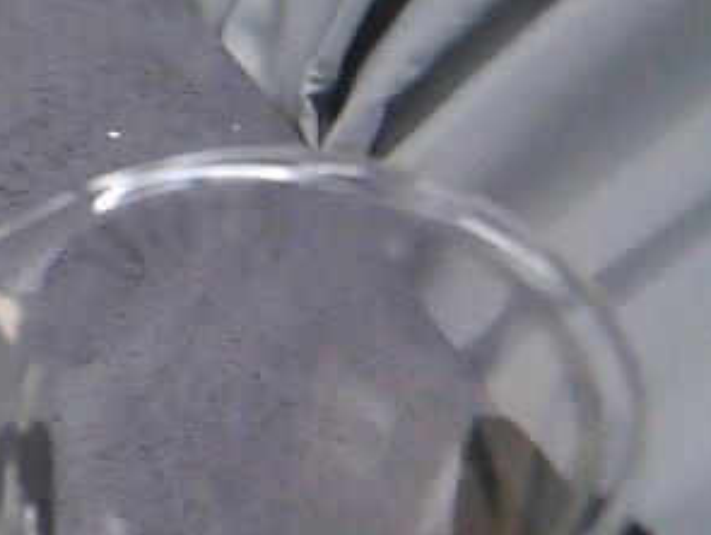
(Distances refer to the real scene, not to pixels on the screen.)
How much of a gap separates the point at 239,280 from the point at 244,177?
1.0 cm

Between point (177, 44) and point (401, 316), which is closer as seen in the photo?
point (401, 316)

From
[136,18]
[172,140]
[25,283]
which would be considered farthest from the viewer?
[136,18]

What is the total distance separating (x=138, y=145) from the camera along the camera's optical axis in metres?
0.49

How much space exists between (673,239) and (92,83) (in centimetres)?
27.8

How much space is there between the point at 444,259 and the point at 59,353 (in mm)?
38

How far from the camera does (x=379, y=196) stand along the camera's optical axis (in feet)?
0.37

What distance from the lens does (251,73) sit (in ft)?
1.97

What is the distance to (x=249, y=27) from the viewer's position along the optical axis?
1.978ft

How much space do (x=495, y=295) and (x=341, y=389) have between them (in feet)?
0.06

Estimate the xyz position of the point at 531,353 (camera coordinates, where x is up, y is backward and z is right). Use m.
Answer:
(-0.008, -0.121, 0.018)

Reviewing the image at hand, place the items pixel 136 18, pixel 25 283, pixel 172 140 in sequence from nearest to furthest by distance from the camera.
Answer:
pixel 25 283
pixel 172 140
pixel 136 18

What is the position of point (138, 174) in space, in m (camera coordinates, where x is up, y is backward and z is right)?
(0.009, -0.111, -0.021)

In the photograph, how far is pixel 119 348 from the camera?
4.22 inches

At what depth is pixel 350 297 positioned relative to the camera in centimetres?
11.3

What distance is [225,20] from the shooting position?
610mm

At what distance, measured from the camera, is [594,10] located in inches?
20.14

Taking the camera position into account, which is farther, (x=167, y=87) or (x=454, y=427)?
(x=167, y=87)

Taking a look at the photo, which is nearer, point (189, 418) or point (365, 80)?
point (189, 418)

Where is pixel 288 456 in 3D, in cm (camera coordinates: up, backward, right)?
(-1.7, -11.1, -0.6)

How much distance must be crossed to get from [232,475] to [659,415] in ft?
1.58

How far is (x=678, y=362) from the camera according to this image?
566 mm
